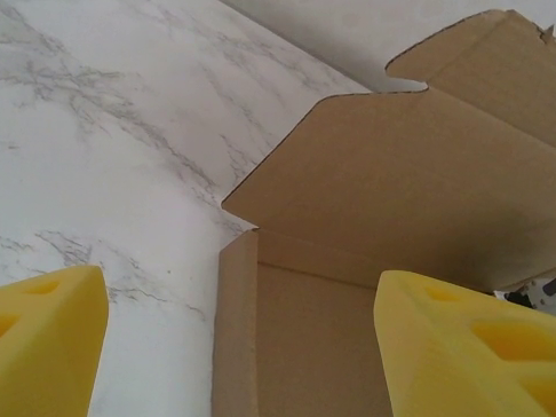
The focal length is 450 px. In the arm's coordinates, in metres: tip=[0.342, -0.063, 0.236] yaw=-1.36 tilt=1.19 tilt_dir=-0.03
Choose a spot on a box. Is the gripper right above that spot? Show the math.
Box: at (467, 181)
Where the gripper would land: (41, 393)
Gap right in the image ~ 0.193 m
Gap up in the image ~ 0.116 m
Image right, in the arm's axes = (cos(yaw), sin(yaw)) = (cos(-1.36), sin(-1.36)) = (0.209, -0.978)
Image up, in the arm's axes = (-sin(yaw), cos(yaw)) = (0.978, 0.209)
Move = gap right * image right + gap up * image up = 0.193 * (0.209, -0.978) + 0.116 * (0.978, 0.209) = (0.154, -0.165) m
Goal = tip + move = (0.342, -0.063) + (0.154, -0.165) = (0.496, -0.228) m
Length of the move = sqrt(0.154**2 + (-0.165)**2) = 0.226 m
Lined up (within 0.02 m)? 0.226 >= 0.02, so no
